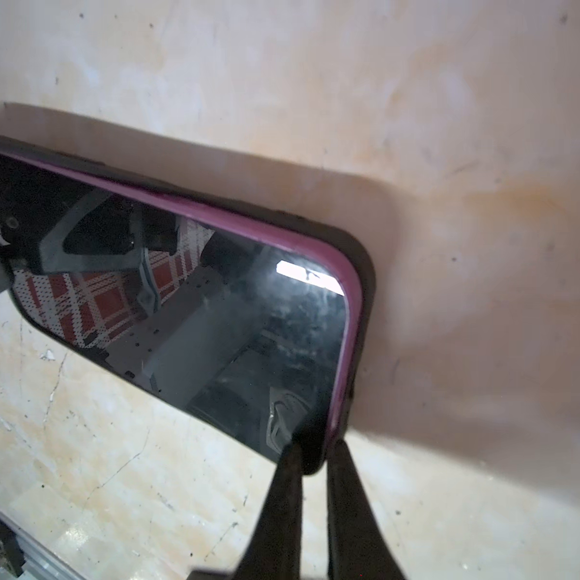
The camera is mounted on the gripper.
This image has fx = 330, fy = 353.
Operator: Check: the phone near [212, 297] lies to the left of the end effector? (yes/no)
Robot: Yes
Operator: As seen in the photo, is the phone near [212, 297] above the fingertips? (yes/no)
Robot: Yes
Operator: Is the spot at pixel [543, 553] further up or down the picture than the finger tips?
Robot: Down
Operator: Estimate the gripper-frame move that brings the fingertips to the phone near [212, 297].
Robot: Left by 2.6 cm; up by 4.6 cm; forward by 1.4 cm
